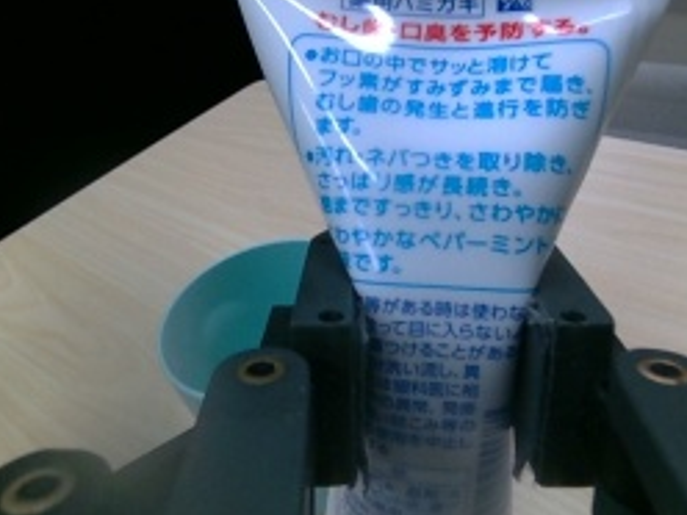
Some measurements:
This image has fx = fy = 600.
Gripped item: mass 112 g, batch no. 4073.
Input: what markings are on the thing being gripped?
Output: It has Japanese text in blue and red, with part of it inside a thin blue outline.
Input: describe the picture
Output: A dark two-fingered gripper holds a white tube with Japanese print over a light wood-look table, with a teal cup behind it.
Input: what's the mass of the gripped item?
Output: Its mass is 112 g.
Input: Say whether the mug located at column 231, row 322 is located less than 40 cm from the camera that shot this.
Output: yes
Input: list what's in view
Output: A white tube with Japanese text, a teal cup, a light wood-look tabletop and dark gripper fingers.
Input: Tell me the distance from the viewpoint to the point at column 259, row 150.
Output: 55 cm
